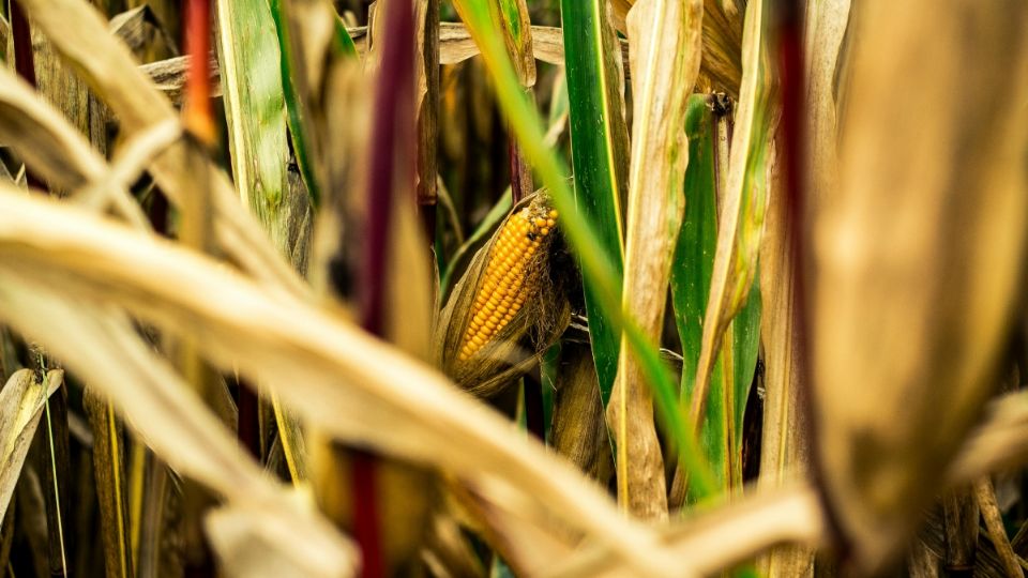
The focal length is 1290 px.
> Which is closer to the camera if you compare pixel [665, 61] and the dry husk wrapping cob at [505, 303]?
That's pixel [665, 61].
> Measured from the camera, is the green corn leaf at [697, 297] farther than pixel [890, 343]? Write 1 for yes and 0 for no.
1
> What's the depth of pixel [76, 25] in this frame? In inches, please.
Maybe 27.4 in.
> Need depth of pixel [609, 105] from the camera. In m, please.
Roughly 1.003 m from the viewpoint.
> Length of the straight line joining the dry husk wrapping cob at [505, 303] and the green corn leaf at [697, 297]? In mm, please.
It comes to 177 mm.
